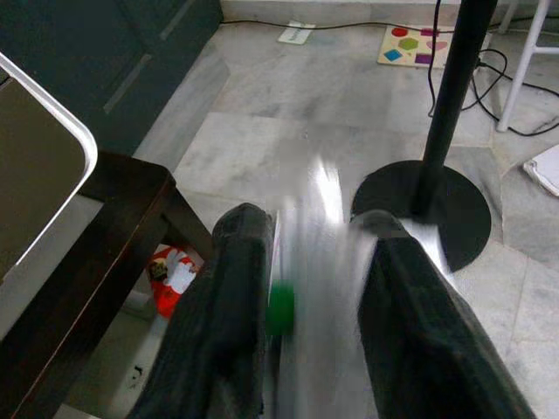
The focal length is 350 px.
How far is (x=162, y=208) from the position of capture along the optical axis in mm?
426

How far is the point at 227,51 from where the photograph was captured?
46.80 inches

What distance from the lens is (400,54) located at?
1053mm

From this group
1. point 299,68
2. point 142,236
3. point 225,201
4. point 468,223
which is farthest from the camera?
point 299,68

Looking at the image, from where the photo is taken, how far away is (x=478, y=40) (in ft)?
1.494

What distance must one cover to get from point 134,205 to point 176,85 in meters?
0.835

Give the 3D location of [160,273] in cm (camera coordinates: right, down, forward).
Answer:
(-24.2, 13.9, 70.7)

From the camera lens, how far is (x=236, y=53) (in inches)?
46.32

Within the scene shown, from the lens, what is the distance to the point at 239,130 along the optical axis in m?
1.005

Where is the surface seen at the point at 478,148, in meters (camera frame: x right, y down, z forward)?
(0.483, -0.136, 0.858)

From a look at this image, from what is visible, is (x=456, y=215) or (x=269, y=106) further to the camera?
(x=269, y=106)

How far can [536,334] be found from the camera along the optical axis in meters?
0.648

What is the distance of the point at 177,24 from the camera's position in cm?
108.1

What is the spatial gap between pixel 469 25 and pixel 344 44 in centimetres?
72.9

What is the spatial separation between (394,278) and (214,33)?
1360mm

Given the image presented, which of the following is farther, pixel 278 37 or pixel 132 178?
pixel 278 37

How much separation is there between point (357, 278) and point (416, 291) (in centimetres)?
2.3

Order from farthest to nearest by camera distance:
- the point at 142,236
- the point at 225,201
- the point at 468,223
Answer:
1. the point at 225,201
2. the point at 468,223
3. the point at 142,236

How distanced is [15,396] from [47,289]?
0.096 metres

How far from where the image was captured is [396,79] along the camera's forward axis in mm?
1005

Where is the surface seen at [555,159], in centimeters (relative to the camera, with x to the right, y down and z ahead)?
(62.2, -10.2, 79.3)

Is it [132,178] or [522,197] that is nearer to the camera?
[132,178]

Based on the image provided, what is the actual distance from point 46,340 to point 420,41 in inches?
45.68
